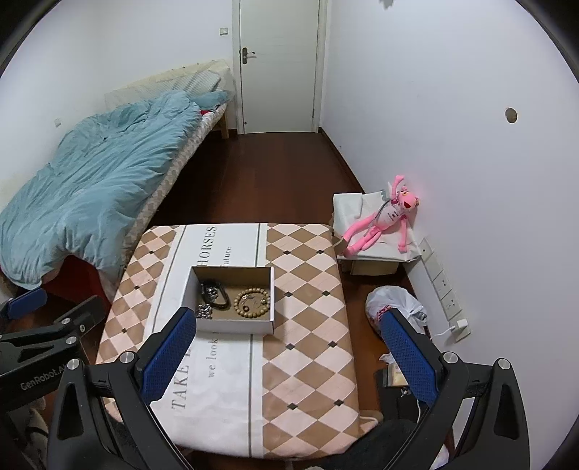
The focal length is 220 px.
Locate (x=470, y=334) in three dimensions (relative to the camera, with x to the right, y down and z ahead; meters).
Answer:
(0.616, 0.298, 0.521)

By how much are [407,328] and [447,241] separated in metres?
0.794

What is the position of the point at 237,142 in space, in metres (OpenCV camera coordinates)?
(-0.547, -1.111, 2.174)

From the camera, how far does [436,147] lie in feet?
2.136

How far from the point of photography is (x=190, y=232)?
23.94 inches

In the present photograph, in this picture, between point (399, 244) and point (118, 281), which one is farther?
point (399, 244)

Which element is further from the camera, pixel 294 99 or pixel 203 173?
pixel 294 99

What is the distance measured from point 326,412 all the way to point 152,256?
0.571 metres

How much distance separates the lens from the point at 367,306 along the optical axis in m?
0.866

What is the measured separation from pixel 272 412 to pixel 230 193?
142.9cm

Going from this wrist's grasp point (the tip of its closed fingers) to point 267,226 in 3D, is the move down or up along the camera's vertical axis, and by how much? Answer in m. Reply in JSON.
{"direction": "up", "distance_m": 0.092}

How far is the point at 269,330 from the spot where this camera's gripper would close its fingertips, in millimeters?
303

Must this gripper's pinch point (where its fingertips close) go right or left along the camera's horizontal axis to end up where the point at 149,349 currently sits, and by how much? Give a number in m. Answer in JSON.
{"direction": "left", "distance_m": 0.056}

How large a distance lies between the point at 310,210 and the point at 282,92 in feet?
5.161

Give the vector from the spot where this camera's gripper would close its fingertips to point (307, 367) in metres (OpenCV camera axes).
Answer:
(0.034, 0.192, 0.246)

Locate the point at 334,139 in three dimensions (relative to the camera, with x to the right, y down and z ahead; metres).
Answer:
(0.447, -1.023, 1.929)

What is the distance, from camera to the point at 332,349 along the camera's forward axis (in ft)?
1.315

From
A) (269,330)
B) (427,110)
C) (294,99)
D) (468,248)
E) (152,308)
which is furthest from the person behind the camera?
(294,99)

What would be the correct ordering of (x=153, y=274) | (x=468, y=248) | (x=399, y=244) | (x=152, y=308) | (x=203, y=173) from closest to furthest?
1. (x=152, y=308)
2. (x=153, y=274)
3. (x=468, y=248)
4. (x=399, y=244)
5. (x=203, y=173)

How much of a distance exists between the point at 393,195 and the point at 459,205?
0.339 meters

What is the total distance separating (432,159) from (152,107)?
6.886 ft

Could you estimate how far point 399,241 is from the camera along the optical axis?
0.936 meters

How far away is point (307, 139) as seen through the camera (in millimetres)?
2260

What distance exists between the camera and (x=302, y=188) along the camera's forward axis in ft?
5.167

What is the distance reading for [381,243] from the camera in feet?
3.105

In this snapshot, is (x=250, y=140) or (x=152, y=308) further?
(x=250, y=140)

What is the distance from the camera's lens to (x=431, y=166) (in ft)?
2.322
